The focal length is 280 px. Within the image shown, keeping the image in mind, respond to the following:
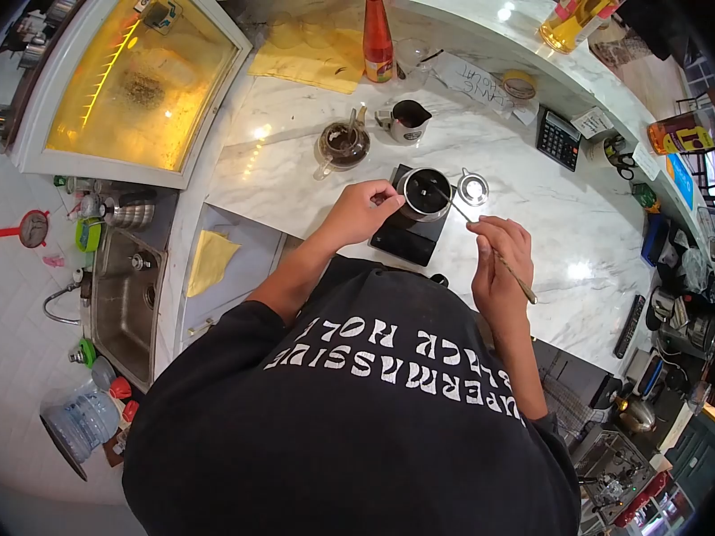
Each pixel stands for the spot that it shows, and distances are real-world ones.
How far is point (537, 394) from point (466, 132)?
540mm

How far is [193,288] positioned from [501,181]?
33.26 inches

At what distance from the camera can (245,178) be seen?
1.928 feet

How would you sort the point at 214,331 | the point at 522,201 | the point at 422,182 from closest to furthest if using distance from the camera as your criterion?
the point at 214,331 < the point at 422,182 < the point at 522,201

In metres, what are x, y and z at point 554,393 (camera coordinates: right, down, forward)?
(0.777, 0.476, 0.783)

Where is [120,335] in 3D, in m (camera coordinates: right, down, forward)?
(-1.010, 0.278, 0.825)

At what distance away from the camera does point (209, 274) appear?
0.71 m

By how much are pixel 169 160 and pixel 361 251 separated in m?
0.49

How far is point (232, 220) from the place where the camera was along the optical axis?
2.541ft

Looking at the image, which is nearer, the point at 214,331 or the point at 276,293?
the point at 214,331

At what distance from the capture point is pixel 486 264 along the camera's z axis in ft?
0.91

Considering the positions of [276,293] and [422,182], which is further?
[422,182]

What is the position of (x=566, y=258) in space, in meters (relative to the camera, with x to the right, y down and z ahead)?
(0.537, -0.030, 0.557)

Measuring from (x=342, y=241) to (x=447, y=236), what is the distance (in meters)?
0.29

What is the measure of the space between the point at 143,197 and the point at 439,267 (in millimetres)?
779

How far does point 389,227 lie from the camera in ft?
1.84

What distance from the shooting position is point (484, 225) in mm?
282

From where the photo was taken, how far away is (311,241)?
0.38 meters

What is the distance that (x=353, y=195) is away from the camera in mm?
386

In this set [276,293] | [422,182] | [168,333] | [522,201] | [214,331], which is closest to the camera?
[214,331]

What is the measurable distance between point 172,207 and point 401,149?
0.59 meters

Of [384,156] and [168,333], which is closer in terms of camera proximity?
[384,156]

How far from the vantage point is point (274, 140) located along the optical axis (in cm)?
57.3
